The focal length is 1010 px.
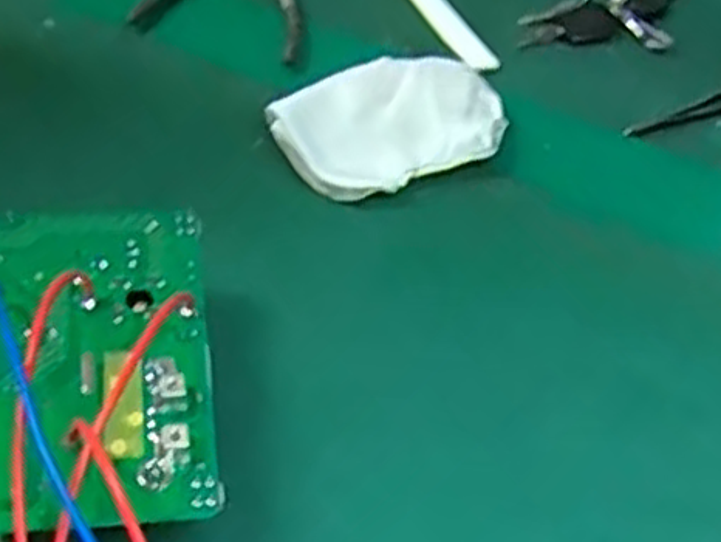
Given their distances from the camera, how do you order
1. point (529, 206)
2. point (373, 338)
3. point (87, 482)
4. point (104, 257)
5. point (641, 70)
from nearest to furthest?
point (87, 482) < point (104, 257) < point (373, 338) < point (529, 206) < point (641, 70)

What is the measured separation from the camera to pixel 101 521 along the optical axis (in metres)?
0.367

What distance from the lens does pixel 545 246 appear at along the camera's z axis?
550 millimetres

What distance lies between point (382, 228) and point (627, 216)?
5.65 inches

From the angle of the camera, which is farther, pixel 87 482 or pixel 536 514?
pixel 536 514

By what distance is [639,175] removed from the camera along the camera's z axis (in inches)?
23.92

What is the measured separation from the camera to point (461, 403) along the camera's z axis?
1.616ft

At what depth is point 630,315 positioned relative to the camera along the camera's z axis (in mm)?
529

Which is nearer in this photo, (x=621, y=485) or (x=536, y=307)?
(x=621, y=485)

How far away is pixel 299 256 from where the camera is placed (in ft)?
1.750

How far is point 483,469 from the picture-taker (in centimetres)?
46.9

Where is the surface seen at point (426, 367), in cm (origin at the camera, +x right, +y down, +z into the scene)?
(3.3, 4.8, 50.4)

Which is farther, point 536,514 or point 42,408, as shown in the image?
point 536,514

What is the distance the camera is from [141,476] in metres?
0.384

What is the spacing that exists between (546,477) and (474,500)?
39mm

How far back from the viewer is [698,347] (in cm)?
52.4

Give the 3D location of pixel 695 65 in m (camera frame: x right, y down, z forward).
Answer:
(0.225, -0.137, 0.685)

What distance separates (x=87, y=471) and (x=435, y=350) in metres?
0.203

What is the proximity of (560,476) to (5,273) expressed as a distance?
0.267 metres

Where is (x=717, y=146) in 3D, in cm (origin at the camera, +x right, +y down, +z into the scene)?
(22.3, -7.8, 63.8)

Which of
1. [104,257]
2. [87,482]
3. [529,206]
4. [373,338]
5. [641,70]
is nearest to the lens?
[87,482]

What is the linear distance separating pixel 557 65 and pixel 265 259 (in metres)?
0.268

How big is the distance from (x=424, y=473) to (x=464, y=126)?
0.717ft
